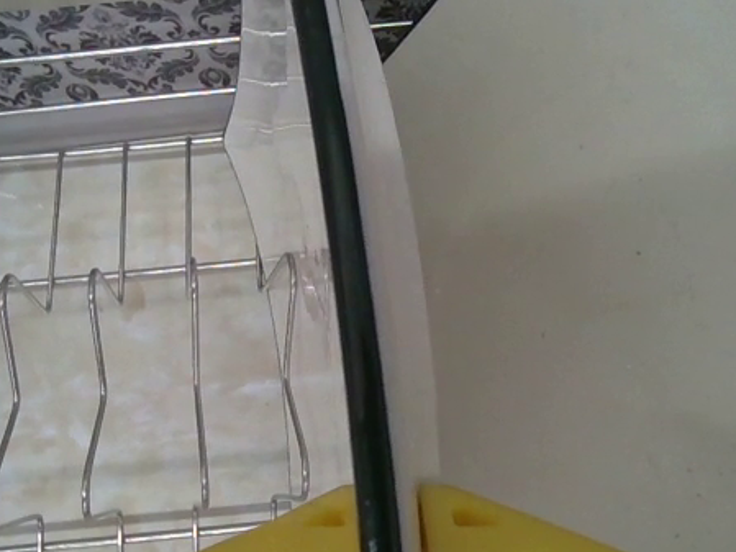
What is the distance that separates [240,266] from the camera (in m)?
0.31

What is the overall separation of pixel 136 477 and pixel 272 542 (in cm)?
23.8

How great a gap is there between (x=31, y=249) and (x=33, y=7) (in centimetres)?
12.3

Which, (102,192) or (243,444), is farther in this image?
(102,192)

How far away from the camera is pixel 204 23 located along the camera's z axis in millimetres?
254

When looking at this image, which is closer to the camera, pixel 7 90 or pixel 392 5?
pixel 392 5

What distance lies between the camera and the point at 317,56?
0.202ft

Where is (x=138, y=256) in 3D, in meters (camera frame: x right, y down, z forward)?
(-0.109, -0.009, 0.313)

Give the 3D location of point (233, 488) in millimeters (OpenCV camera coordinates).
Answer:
(-58, 93, 283)

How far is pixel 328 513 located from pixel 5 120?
28.8 cm

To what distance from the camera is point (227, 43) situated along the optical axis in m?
0.27

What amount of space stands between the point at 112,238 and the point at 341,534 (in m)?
0.27

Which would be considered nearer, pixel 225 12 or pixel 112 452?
pixel 225 12

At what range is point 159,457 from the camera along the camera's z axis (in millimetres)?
288

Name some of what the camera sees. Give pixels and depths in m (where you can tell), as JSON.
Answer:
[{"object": "dish rack", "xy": [51, 367], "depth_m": 0.301}, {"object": "upright dark-rimmed plate", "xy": [358, 254], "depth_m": 0.057}, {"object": "cream plate", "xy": [658, 285]}]

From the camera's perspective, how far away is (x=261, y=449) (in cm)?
28.6

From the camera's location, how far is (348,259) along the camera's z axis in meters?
0.06

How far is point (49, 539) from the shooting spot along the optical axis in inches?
11.09
